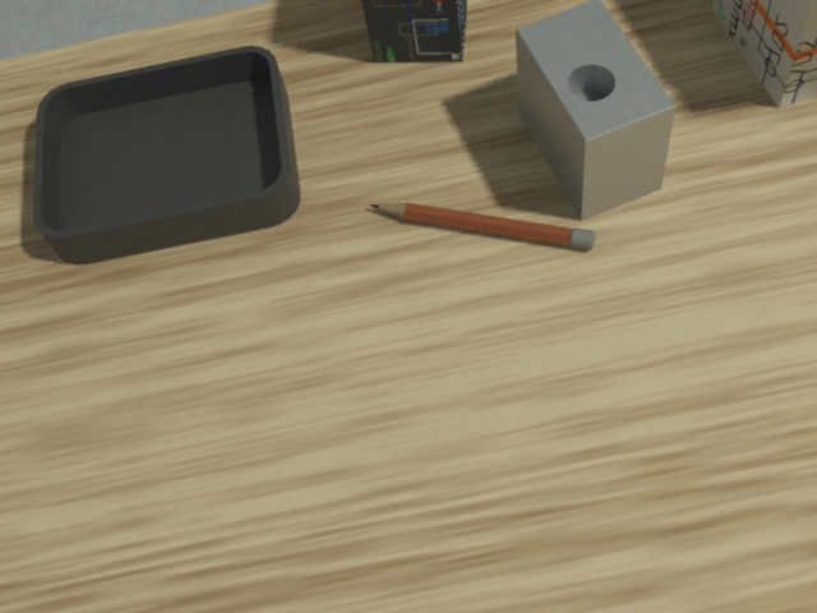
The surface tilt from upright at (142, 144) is 90°.
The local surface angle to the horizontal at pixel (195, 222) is 90°.
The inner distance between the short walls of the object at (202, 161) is 130 millimetres.
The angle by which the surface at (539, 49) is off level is 1°.
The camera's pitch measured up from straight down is 30°.
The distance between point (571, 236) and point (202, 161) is 211 millimetres.
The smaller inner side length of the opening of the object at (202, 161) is 99 millimetres.
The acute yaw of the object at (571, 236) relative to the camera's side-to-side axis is 15°.
